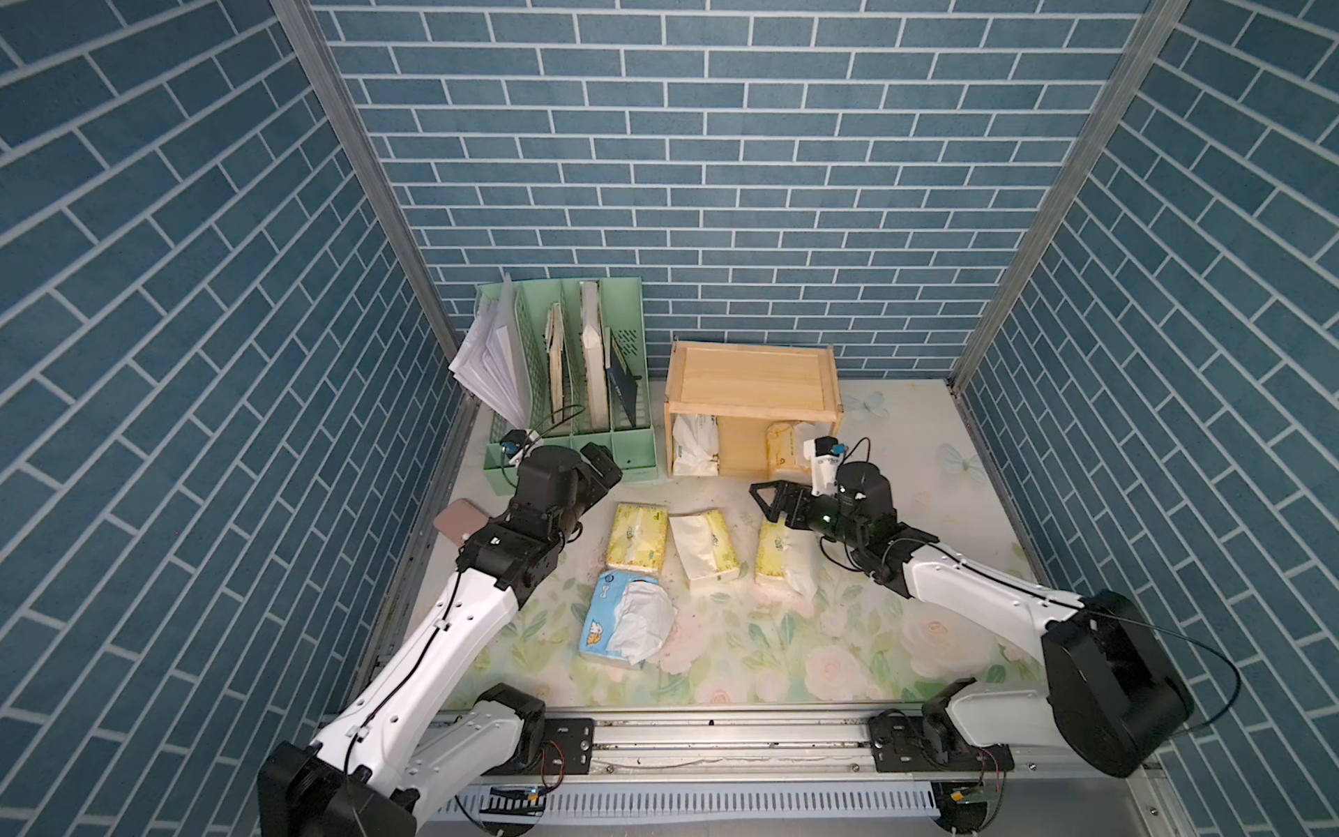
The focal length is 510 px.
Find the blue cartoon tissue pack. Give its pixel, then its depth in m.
(628, 618), 0.811 m
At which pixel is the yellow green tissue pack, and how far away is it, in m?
(636, 540), 0.919 m
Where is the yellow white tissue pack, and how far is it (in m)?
(706, 549), 0.910 m
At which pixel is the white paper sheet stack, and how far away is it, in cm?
(494, 359), 90.3 cm
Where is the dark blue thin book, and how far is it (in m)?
(624, 386), 1.044 m
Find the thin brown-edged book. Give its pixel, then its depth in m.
(556, 325), 1.031 m
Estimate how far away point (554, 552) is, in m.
0.569
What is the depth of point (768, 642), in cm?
85.2
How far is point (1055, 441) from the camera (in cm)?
94.6
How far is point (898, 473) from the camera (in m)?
1.073
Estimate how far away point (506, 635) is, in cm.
86.2
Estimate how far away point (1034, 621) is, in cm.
47.3
